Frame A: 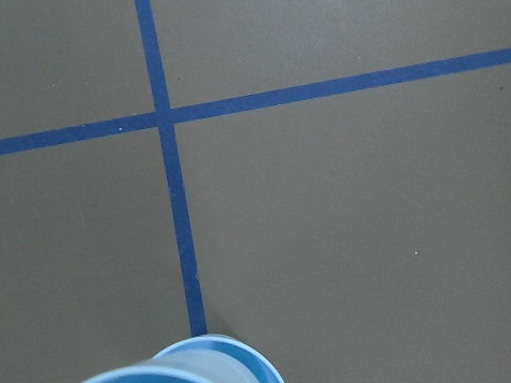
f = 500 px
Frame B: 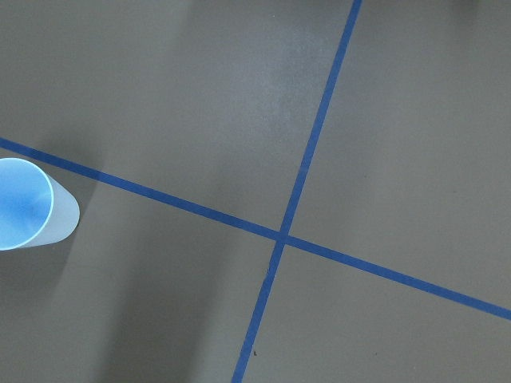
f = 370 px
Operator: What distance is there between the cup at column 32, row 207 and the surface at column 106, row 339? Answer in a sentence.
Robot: The actual distance between the cup at column 32, row 207 and the surface at column 106, row 339 is close to 16 centimetres.
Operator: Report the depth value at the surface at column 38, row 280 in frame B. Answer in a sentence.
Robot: The camera is separated from the surface at column 38, row 280 in frame B by 37 centimetres.
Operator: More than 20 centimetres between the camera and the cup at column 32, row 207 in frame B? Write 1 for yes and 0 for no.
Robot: 1
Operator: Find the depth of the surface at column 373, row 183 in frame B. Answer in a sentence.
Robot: The image puts the surface at column 373, row 183 in frame B at a depth of 41 centimetres.
